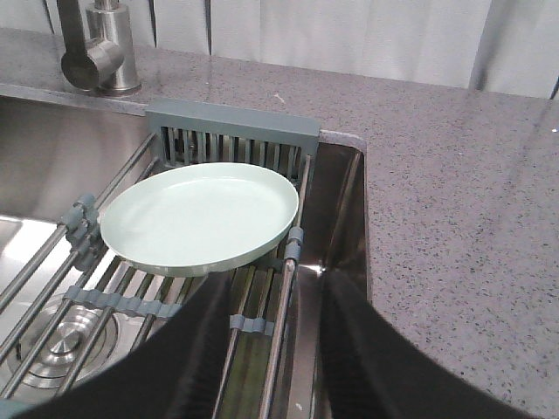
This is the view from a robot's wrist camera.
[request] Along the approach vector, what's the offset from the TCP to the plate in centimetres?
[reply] roughly 28.7 cm
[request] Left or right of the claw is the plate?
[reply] left
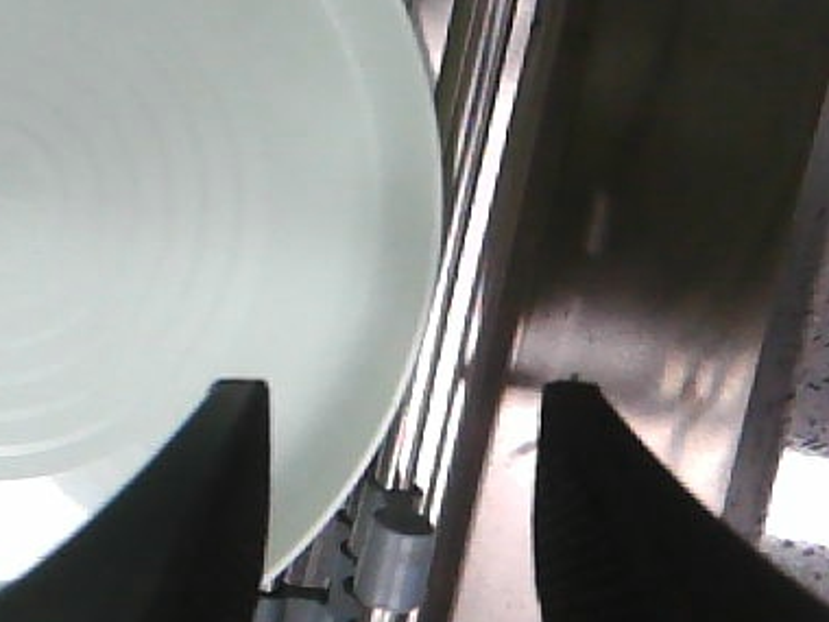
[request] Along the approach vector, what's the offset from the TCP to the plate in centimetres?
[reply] roughly 10.5 cm
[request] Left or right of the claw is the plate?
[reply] left
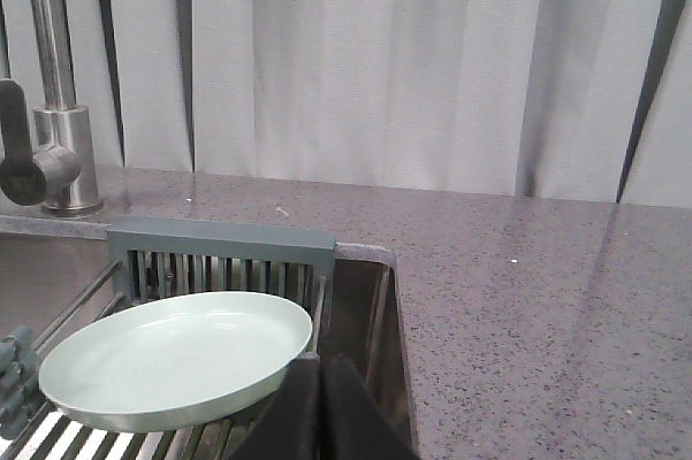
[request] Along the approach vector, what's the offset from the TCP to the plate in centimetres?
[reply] roughly 25.7 cm
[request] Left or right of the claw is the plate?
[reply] left
